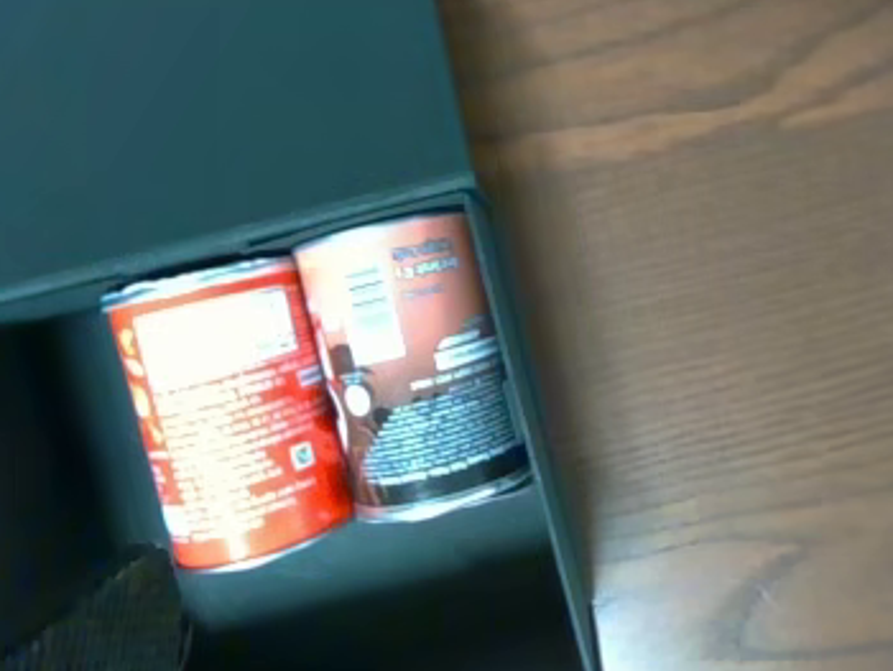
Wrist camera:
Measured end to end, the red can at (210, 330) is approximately 10.0 cm.
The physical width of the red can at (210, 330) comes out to 6.3 cm.
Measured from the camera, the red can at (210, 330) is 27.9 cm away.
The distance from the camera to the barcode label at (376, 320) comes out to 27.9 cm.
